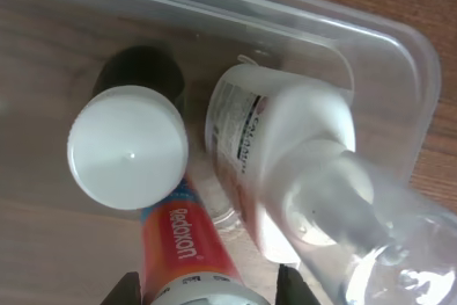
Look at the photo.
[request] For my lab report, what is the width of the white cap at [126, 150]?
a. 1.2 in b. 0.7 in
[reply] a
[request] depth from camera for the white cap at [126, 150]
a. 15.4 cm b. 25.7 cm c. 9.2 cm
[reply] c
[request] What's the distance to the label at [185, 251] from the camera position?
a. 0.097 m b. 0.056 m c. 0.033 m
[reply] a
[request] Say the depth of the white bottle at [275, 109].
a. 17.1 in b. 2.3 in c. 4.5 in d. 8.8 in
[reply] c
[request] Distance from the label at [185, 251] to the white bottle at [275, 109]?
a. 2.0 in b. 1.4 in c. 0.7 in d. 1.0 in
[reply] a
